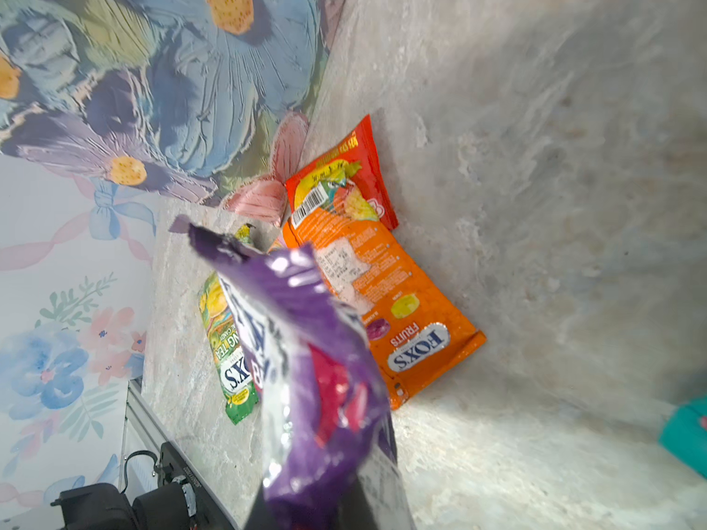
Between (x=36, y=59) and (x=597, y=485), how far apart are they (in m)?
0.33

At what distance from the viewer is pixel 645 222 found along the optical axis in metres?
0.16

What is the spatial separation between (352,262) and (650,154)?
0.15 metres

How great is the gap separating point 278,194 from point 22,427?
615 mm

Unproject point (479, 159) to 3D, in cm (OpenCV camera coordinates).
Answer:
(7.5, -6.1, 20.5)

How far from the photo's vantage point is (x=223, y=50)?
0.640 feet

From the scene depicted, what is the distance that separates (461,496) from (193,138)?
275mm

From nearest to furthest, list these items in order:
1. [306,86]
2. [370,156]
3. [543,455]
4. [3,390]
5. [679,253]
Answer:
[679,253], [543,455], [370,156], [306,86], [3,390]

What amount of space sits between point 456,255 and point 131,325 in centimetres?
64.6

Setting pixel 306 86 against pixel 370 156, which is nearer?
pixel 370 156

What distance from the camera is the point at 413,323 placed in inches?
7.83

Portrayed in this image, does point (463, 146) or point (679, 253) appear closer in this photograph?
point (679, 253)

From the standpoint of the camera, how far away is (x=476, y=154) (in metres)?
0.21

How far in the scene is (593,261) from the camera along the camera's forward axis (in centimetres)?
17.0

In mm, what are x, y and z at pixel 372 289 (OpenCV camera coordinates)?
(10, 15, 207)

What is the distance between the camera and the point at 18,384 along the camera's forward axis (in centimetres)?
45.0

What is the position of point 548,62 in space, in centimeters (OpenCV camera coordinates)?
(10.4, -10.3, 18.7)

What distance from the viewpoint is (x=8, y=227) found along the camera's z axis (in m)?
0.42

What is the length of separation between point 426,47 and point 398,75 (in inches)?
0.96

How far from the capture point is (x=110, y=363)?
559mm

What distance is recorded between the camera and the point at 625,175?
16.6 cm

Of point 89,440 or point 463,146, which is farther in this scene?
point 89,440

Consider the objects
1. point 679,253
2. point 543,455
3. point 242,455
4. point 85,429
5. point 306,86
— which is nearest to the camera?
point 679,253
